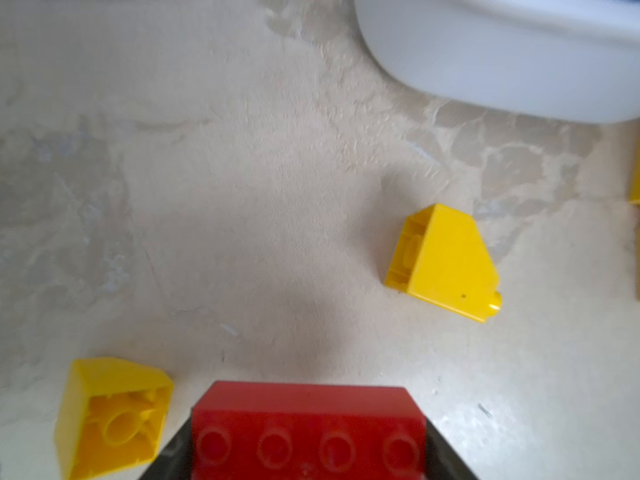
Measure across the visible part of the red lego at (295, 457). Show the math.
Real span ≈ 6.0 cm
Edges: (193, 456), (424, 459)
Span in the image = √((424 - 193)² + (459 - 456)²) = 231 px
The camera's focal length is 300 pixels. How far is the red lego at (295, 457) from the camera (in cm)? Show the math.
Distance = focal length · real span / span in the image = 300 · 6.0 / 231 = 7.8 cm
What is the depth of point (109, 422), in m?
0.112
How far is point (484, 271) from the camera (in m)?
0.102
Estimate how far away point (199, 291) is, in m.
0.134
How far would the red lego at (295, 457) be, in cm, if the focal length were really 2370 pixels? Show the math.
Distance = focal length · real span / span in the image = 2370 · 6.0 / 231 = 61.6 cm
